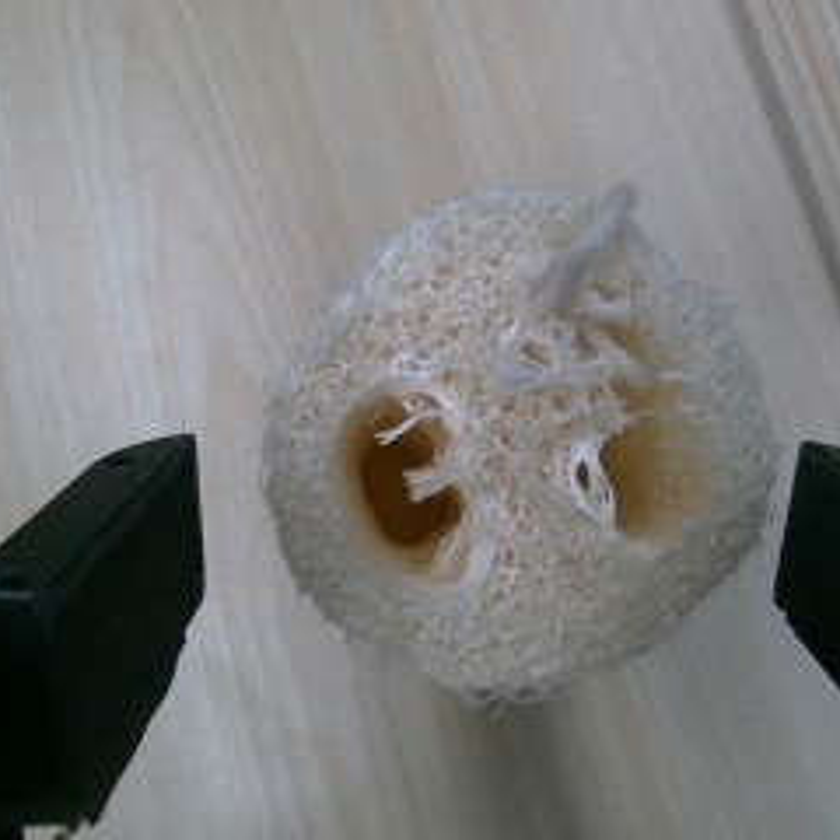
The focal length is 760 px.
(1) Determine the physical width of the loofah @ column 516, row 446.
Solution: 6.1 cm
